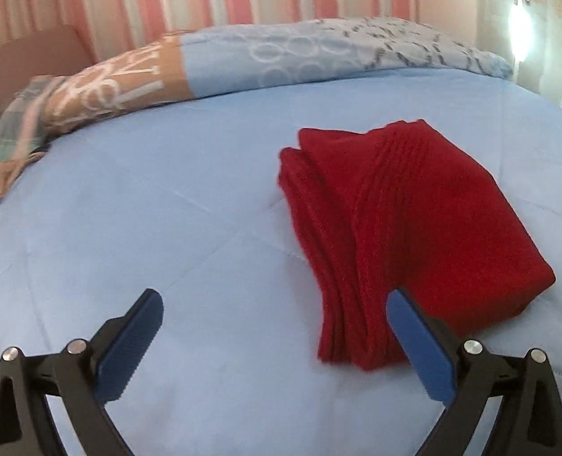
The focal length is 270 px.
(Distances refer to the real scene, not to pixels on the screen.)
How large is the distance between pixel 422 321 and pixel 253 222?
23.9cm

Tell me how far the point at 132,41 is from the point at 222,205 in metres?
1.66

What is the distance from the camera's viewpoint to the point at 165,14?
115.8cm

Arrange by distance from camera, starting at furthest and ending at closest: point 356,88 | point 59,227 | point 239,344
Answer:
point 356,88, point 59,227, point 239,344

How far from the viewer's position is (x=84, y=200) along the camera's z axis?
1.251 ft

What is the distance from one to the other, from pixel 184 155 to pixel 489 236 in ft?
1.49

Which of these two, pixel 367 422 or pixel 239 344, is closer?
pixel 367 422

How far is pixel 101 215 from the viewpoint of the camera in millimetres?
345

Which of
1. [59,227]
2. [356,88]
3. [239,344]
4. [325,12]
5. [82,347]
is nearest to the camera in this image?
[82,347]

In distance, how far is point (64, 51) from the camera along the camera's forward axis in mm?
964

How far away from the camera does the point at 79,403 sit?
4.3cm

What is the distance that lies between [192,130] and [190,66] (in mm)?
271

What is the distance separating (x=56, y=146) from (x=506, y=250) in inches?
41.24

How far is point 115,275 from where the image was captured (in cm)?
25.9

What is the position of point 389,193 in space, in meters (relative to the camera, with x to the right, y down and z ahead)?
(0.088, -0.027, 0.210)

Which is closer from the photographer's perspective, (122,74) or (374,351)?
(374,351)

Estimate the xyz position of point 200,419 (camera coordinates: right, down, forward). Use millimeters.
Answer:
(-56, 139, 156)

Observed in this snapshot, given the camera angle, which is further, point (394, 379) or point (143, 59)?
point (143, 59)

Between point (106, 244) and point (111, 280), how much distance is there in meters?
0.07

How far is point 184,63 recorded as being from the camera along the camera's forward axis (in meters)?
0.63

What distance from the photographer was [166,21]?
1192mm

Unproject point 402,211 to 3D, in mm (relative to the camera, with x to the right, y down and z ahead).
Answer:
(96, -12, 203)

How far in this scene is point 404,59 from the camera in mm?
664
